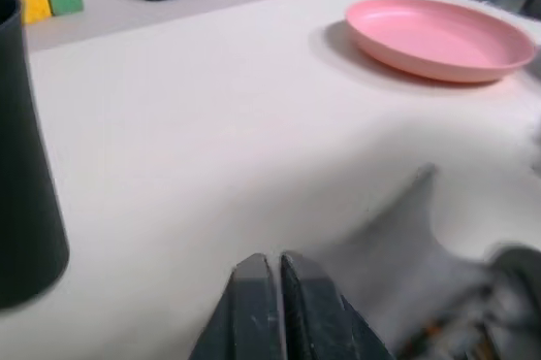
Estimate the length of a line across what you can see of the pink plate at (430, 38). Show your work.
Real span ≈ 18.3 cm
Edge pixels: (347, 21), (530, 60)
Apparent span = √((530 − 347)² + (60 − 21)²) = 187 px
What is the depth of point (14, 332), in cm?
17.5
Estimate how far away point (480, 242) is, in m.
0.23
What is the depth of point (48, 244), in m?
0.18
